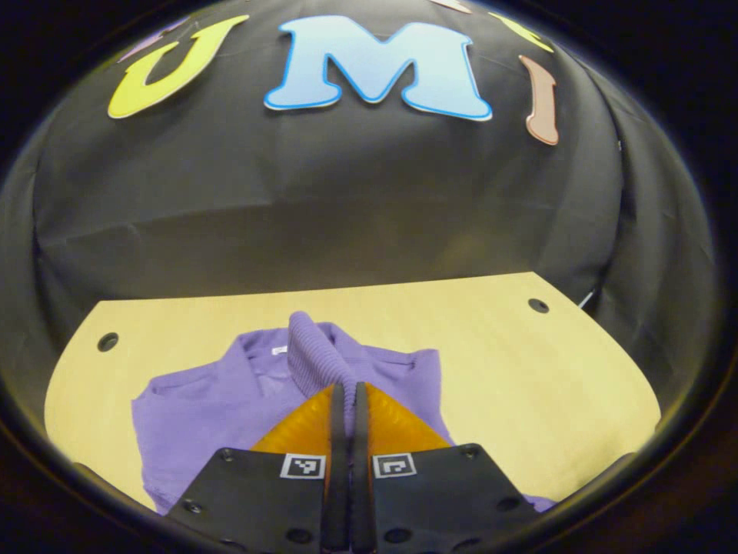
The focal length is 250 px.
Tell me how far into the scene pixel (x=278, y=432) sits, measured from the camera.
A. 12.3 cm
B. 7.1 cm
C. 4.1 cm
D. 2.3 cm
B
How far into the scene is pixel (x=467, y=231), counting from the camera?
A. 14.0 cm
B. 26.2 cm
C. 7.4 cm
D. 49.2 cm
D
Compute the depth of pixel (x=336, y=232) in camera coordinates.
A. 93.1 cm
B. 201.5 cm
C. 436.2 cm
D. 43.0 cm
D
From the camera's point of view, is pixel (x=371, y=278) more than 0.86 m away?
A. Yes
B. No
B
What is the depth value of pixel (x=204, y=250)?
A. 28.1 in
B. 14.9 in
B
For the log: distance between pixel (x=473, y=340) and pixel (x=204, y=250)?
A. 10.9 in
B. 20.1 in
B
